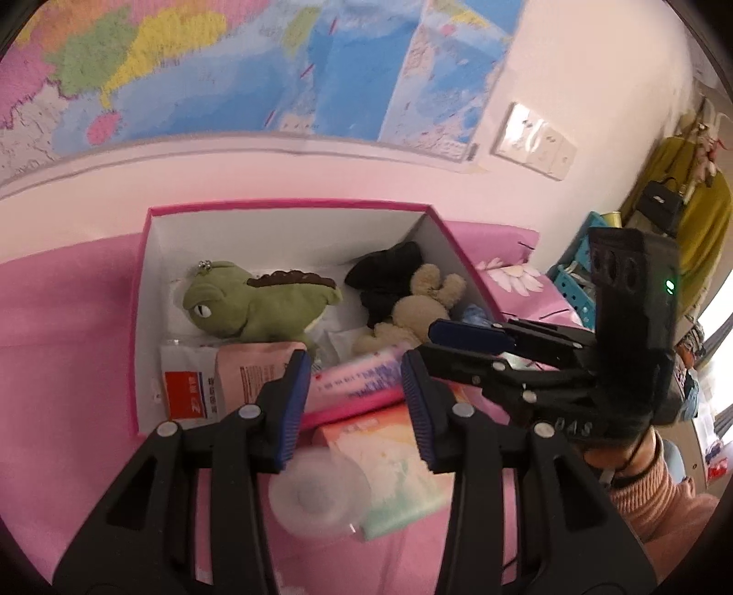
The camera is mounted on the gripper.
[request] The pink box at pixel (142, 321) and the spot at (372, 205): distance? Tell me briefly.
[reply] 226 mm
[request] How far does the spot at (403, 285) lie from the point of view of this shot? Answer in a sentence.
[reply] The spot at (403, 285) sits about 282 mm away.
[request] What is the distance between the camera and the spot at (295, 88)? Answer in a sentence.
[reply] I'd say 197 mm.
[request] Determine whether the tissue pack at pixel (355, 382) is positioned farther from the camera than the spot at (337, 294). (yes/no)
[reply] No.
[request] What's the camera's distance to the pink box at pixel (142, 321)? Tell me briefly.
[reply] Approximately 145 mm.
